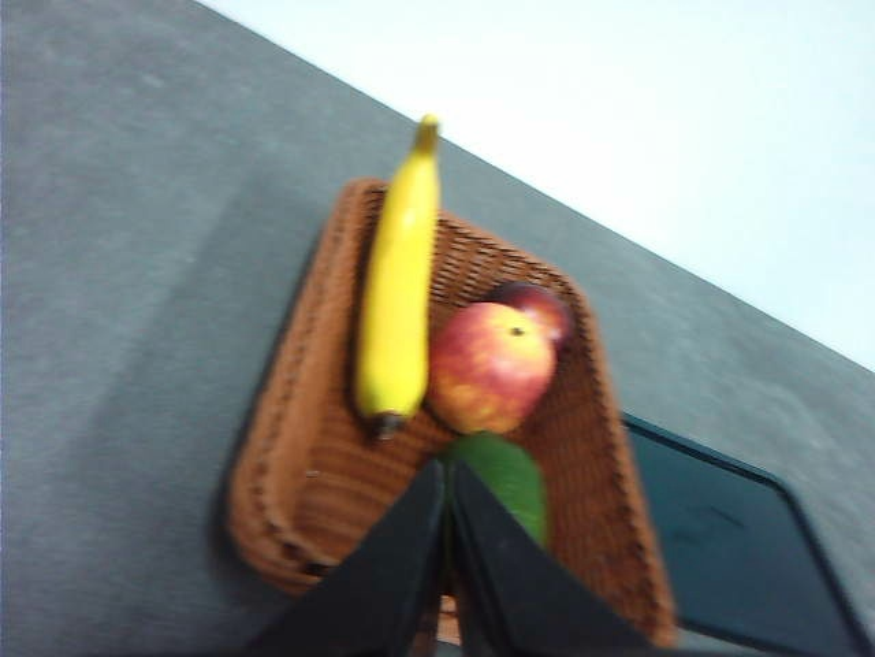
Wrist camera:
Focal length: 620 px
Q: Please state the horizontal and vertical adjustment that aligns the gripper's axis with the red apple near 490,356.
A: 0.8 inches right; 2.2 inches down
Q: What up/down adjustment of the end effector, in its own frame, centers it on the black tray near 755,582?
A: 9.4 inches down
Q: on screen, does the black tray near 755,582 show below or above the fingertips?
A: below
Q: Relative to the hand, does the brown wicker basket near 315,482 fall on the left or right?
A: left
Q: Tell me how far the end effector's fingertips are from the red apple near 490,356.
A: 8.0 inches
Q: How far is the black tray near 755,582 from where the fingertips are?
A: 15.5 inches
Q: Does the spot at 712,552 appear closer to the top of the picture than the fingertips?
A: no
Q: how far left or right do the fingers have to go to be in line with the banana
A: 1.2 inches left
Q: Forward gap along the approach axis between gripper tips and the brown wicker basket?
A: 5.6 inches
